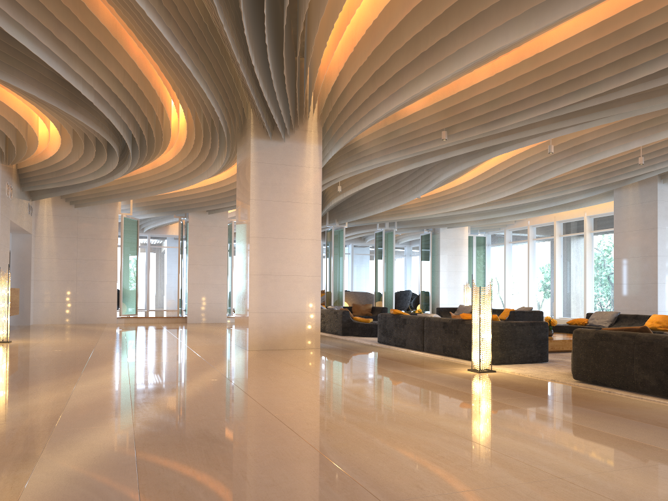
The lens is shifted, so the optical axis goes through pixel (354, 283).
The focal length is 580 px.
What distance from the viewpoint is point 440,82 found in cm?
749

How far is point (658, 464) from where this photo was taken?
3199mm

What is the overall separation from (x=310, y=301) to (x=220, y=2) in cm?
547

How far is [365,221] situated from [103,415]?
16678mm

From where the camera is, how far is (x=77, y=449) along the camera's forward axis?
3.39m

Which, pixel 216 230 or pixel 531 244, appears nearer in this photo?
pixel 216 230

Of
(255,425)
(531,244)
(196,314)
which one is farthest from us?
(531,244)

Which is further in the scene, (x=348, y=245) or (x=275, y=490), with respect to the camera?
(x=348, y=245)

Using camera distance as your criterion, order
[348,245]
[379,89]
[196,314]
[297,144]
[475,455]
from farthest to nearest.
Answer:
1. [348,245]
2. [196,314]
3. [297,144]
4. [379,89]
5. [475,455]

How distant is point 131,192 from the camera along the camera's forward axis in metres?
15.7

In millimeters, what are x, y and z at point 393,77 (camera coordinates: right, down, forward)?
(512, -2706, 7602)

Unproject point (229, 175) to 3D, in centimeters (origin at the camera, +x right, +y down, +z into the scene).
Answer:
(-318, -277, 1476)

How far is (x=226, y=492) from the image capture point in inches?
105

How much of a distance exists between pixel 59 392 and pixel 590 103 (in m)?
7.27

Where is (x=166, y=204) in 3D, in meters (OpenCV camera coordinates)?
(-5.95, -2.51, 18.32)

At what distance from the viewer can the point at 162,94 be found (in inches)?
356

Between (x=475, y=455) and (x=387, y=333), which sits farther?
(x=387, y=333)

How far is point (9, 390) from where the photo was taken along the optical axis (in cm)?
544

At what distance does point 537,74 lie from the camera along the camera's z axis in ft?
24.8

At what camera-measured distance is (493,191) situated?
49.6 feet

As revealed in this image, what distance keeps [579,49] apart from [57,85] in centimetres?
682

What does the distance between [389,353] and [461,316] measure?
147 cm

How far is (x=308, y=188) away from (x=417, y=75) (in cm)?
346
